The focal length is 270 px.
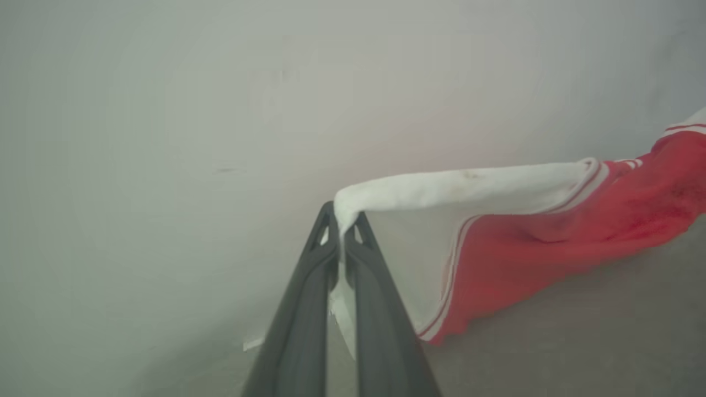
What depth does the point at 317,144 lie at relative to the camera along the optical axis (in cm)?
37.0

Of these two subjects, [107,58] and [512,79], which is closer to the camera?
[107,58]

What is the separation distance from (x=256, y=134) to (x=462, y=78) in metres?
0.286

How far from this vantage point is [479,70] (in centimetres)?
36.6

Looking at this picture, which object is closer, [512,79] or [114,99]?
[114,99]

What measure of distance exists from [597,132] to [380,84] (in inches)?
15.91

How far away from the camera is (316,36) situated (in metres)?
0.312

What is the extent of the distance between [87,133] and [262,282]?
32.0cm

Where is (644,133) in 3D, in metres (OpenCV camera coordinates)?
(0.546, -0.106, 0.479)

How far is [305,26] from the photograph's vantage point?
30.6cm

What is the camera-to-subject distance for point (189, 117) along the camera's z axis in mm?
325

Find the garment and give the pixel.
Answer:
(551,231)

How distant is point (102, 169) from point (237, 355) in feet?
0.962

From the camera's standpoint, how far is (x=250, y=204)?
1.291 ft

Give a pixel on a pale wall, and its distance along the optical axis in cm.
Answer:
(220, 82), 31.5 cm

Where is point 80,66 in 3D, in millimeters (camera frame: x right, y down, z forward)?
(-300, -136, 279)

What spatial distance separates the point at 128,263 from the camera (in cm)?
38.7

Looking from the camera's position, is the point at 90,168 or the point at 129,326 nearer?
the point at 90,168

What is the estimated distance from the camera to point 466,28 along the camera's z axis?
0.339m
